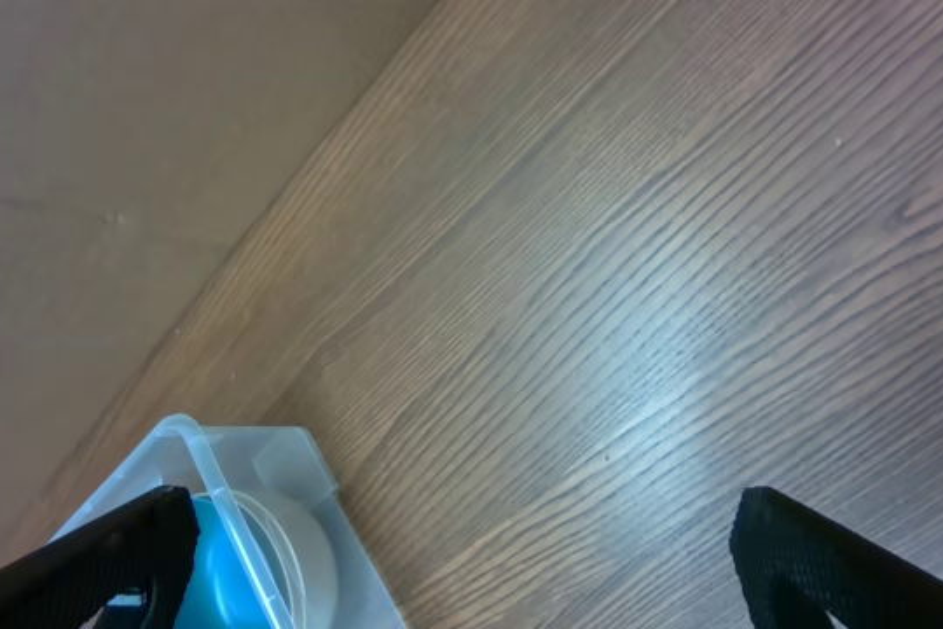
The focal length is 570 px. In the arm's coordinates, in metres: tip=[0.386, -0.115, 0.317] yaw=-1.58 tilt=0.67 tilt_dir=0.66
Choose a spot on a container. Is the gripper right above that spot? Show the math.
Container: pixel (248, 469)
Where the gripper would land: (665, 398)
Error right in the image: about -0.329 m
Error up in the image: about -0.070 m
Image right, in the arm's axes = (cos(yaw), sin(yaw)) = (cos(-1.58), sin(-1.58)) = (-0.009, -1.000)
Image up, in the arm's axes = (-sin(yaw), cos(yaw)) = (1.000, -0.009)
Move = error right * image right + error up * image up = -0.329 * (-0.009, -1.000) + (-0.070) * (1.000, -0.009) = (-0.067, 0.330) m
New position = tip + move = (0.386, -0.115) + (-0.067, 0.330) = (0.319, 0.215) m
Length of the move = sqrt((-0.067)^2 + 0.330^2) = 0.337 m
Lined up (within 0.02 m)? 0.337 >= 0.02, so no
